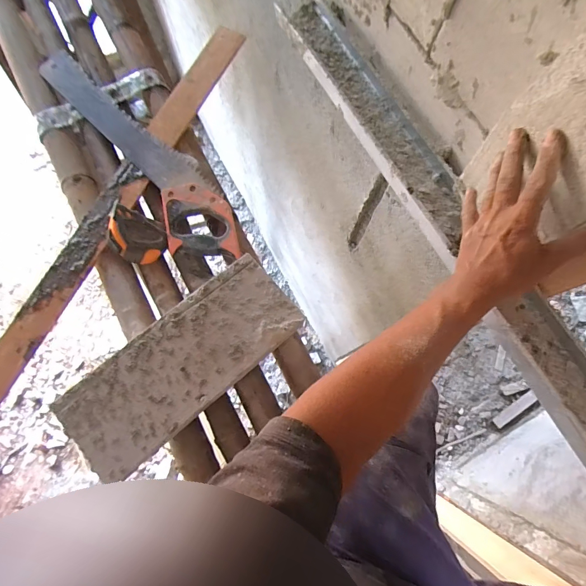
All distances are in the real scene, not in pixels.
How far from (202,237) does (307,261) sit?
1018 millimetres

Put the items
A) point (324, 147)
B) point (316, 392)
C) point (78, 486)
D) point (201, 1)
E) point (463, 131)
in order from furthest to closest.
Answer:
point (78, 486)
point (201, 1)
point (324, 147)
point (463, 131)
point (316, 392)

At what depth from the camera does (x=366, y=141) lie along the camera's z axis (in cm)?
53.4

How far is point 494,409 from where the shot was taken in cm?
219.7

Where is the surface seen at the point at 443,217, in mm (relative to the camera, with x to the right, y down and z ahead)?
(220, -110, 519)

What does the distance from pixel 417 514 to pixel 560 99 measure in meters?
0.463

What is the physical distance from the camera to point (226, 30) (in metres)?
0.708

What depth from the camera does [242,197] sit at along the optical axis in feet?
8.072

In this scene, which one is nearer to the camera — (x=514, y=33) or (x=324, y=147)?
(x=514, y=33)

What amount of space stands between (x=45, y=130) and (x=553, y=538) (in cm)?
188.1

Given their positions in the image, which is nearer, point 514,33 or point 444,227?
point 514,33

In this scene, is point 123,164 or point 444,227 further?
point 123,164

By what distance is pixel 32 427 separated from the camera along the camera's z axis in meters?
2.149

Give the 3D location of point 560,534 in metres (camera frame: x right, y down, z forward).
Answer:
(0.932, 0.840, 1.240)

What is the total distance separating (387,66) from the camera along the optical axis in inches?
21.86

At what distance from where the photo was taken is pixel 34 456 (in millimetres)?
2108

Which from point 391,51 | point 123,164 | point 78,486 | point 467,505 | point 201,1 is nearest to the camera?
point 391,51

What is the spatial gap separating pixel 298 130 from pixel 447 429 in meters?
2.011

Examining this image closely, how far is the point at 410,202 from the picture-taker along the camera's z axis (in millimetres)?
508

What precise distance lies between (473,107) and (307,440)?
0.443 meters

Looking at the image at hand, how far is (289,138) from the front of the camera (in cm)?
106.4

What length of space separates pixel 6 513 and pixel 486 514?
2.614 m

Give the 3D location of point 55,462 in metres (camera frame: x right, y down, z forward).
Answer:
(-1.417, 1.011, 2.120)
